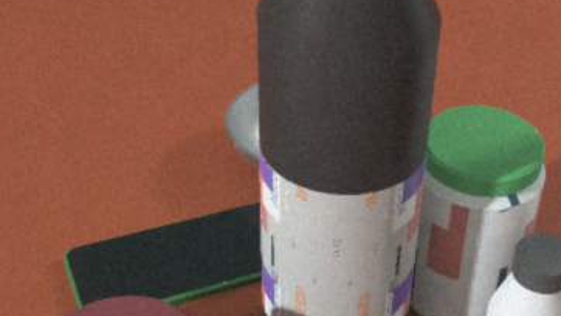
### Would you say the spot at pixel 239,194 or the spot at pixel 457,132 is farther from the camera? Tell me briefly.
My answer is the spot at pixel 239,194.

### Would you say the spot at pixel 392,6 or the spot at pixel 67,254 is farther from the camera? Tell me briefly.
My answer is the spot at pixel 67,254.

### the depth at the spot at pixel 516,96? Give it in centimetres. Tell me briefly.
82.1 cm from the camera.

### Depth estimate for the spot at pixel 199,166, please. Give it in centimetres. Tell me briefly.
Roughly 74.8 cm from the viewpoint.

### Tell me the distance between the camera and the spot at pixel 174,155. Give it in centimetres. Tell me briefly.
Close to 75.8 cm.

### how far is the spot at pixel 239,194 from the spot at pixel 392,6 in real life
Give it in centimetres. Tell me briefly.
Roughly 31.3 cm.

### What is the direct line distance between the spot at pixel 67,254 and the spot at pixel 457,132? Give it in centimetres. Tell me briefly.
Looks like 26.9 cm.

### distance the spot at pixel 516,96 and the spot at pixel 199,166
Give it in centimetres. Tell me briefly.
About 27.6 cm.

